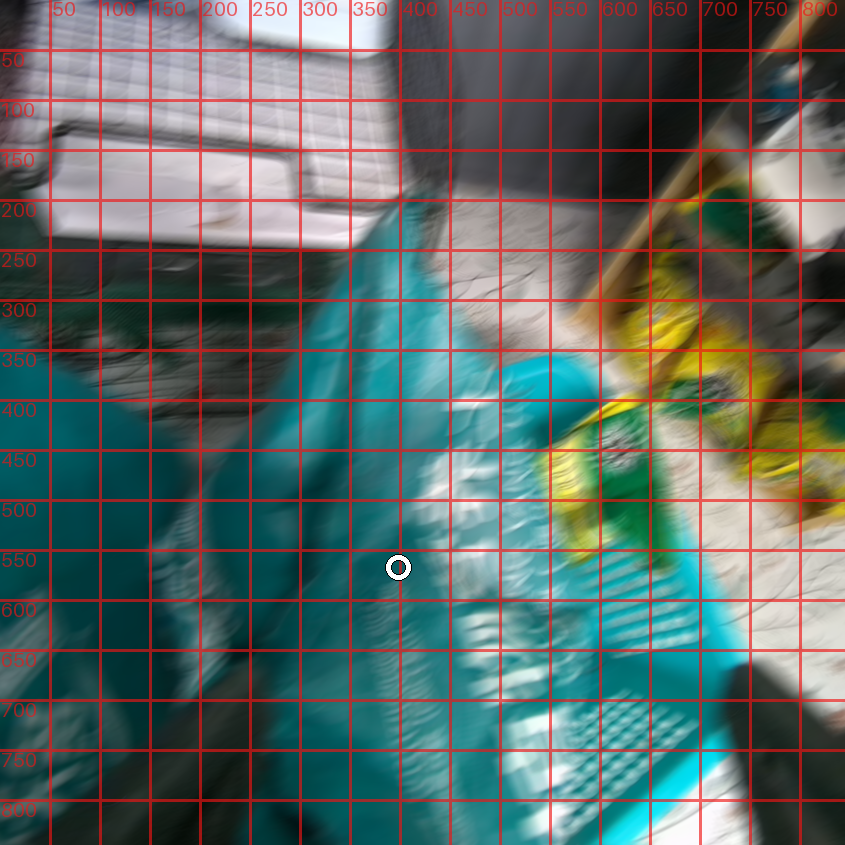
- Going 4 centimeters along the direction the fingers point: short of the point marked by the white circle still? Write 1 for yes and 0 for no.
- 1
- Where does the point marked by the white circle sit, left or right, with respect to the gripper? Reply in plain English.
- To center on the point marked by the white circle, the arm must translate left.
